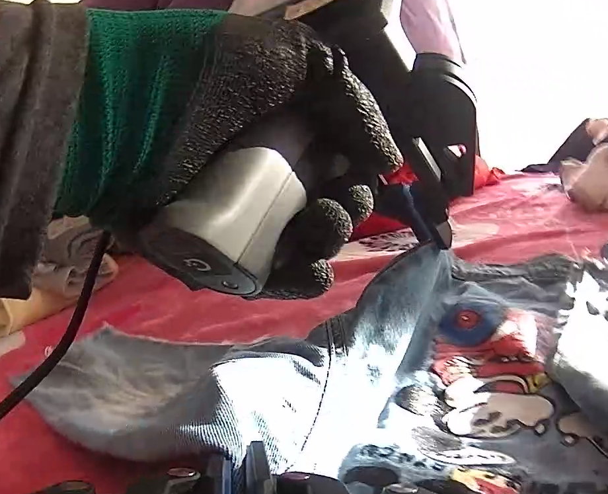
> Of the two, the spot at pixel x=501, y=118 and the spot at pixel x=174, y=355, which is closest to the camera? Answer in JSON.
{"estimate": "spot at pixel x=174, y=355"}
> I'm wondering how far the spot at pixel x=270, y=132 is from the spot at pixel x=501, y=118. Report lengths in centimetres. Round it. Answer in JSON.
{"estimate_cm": 296}
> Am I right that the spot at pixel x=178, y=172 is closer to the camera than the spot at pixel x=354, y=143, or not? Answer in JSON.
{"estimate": true}
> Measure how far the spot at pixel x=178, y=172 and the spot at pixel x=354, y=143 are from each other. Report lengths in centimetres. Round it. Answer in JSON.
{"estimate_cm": 7}
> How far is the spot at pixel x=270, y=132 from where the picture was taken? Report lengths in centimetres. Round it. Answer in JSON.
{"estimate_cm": 16}
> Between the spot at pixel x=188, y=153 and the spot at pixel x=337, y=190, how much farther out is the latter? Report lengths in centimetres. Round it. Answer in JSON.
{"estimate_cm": 5}
